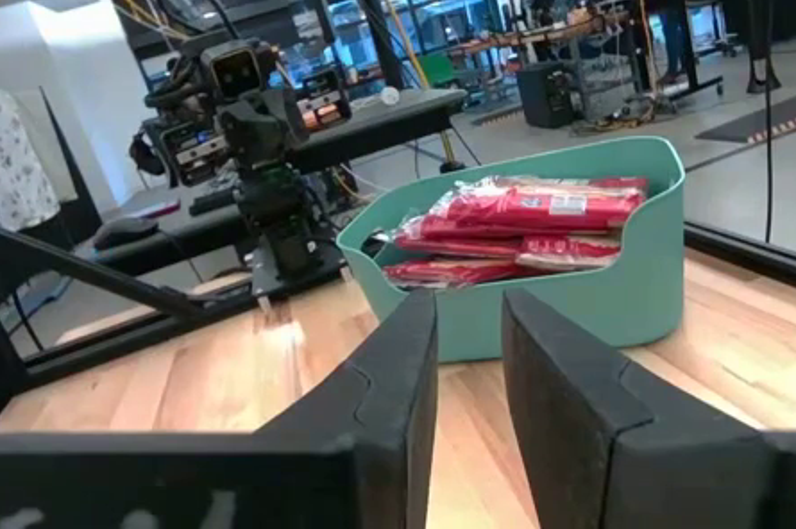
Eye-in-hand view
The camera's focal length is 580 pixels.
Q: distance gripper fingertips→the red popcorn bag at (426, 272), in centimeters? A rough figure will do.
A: 35cm
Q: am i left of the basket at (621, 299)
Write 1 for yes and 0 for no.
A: 1
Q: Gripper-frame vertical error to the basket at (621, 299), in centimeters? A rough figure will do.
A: down by 15cm
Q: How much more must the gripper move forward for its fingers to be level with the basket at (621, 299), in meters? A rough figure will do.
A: 0.26m
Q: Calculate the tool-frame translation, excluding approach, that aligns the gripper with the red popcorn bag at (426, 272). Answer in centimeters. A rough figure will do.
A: left by 1cm, down by 15cm
